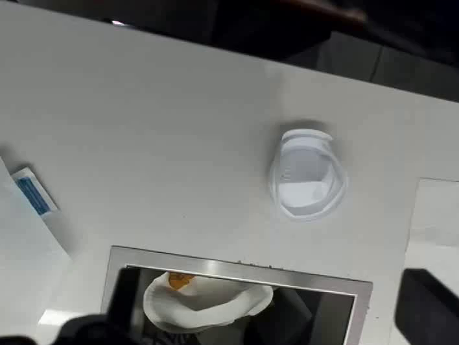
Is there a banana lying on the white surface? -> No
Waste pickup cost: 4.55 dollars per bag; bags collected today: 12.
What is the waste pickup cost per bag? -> The waste pickup cost is 4.55 dollars per bag.
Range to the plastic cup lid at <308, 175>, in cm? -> 47.8 centimetres
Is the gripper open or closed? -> The gripper is open.
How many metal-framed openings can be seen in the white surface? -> Just one
